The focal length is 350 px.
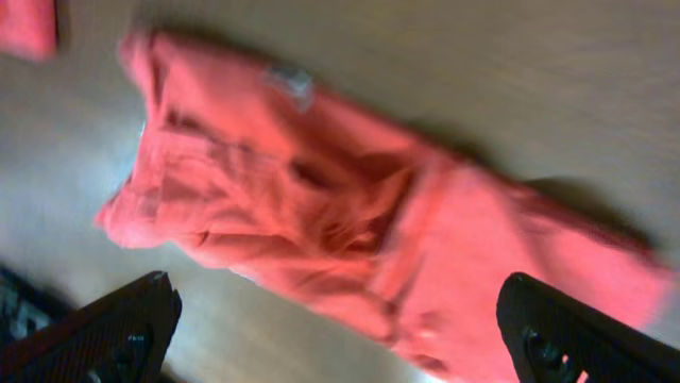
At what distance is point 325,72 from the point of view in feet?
0.95

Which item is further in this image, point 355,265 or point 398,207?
point 355,265

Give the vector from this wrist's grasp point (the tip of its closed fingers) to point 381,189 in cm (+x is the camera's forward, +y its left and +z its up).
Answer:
(17.5, -3.5, 3.5)

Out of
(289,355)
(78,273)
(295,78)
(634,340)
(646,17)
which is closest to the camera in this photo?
(634,340)

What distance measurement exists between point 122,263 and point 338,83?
0.36 metres

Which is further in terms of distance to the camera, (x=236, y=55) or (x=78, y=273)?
(x=78, y=273)

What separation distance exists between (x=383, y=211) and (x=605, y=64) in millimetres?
179

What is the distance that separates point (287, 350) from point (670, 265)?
346 mm

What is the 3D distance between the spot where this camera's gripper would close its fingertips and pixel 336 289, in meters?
0.23

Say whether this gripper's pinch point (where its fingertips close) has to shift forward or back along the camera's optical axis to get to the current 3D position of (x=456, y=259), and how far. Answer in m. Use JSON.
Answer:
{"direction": "forward", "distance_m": 0.156}

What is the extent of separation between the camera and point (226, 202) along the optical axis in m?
0.32

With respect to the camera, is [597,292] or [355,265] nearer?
[597,292]

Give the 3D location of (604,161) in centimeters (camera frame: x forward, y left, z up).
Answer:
(24.1, -18.9, 2.1)

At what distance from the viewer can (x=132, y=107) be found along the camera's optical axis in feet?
1.19

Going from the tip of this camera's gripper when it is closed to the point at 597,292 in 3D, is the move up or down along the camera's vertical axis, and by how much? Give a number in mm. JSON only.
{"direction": "down", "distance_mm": 32}

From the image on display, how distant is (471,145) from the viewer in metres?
0.27

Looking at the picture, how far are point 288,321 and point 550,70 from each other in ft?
1.08

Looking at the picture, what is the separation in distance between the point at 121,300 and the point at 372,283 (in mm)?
230

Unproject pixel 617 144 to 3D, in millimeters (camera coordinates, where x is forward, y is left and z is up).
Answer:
(236, -194, 32)

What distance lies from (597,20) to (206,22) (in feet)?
1.00

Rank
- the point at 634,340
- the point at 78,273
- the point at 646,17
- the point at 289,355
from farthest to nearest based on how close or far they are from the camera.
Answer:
1. the point at 78,273
2. the point at 289,355
3. the point at 646,17
4. the point at 634,340

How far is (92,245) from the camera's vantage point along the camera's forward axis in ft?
1.45

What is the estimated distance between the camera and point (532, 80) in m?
0.24

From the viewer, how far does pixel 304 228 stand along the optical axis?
30.0 centimetres

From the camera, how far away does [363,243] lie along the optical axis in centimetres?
29.2

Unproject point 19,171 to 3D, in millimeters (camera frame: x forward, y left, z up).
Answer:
(452, 420, 24)

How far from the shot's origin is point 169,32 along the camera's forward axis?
12.83 inches
